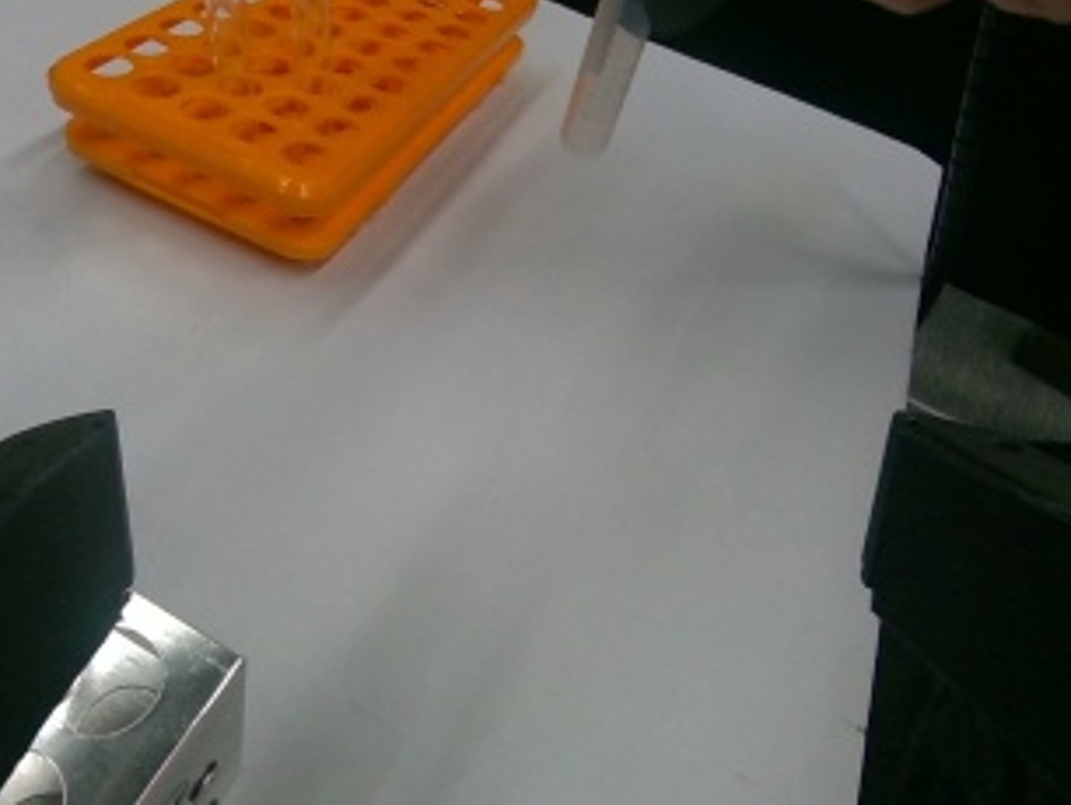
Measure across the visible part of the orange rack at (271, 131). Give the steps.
Actual size: about 17.5 cm
Edge pixels: (71, 113), (463, 113)
Size in pixels = 463 - 71 = 392 px
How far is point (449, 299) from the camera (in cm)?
31.5
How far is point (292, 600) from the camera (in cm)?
22.2
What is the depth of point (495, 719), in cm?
21.1
